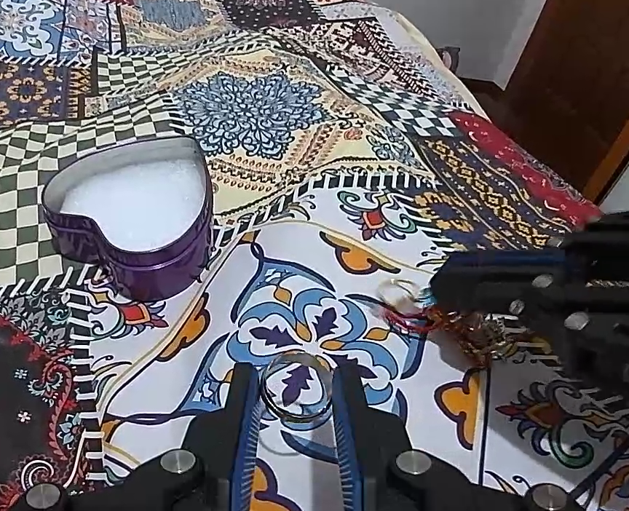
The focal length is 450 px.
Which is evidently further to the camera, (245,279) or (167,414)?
(245,279)

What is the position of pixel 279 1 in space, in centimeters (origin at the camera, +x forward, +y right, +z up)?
(65.4, -5.5, 41.9)

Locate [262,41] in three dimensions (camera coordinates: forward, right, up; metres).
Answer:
(0.450, -0.055, 0.236)

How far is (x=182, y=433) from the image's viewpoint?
5.94 inches

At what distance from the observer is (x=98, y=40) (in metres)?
0.46

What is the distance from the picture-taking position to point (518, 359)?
184 millimetres

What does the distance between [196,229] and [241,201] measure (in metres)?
0.07

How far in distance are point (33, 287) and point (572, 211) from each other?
40.5cm

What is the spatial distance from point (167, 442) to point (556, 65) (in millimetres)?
2184

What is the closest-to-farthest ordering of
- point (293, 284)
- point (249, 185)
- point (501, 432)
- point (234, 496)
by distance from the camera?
point (234, 496), point (501, 432), point (293, 284), point (249, 185)

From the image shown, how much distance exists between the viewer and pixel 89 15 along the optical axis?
476 mm

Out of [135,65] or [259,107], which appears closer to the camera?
[259,107]

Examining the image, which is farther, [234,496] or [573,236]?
[573,236]

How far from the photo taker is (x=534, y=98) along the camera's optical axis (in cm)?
187.7

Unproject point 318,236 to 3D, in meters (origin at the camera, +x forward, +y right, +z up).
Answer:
(0.226, 0.002, 0.009)

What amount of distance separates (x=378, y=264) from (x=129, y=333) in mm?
128

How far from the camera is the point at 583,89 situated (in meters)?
1.60

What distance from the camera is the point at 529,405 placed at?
6.22 inches

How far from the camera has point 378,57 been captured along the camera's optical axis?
0.61 metres

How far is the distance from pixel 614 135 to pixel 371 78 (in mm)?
1520

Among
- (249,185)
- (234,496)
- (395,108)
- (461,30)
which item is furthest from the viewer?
(461,30)

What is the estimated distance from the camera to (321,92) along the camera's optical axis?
0.35 meters

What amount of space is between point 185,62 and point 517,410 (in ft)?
1.46
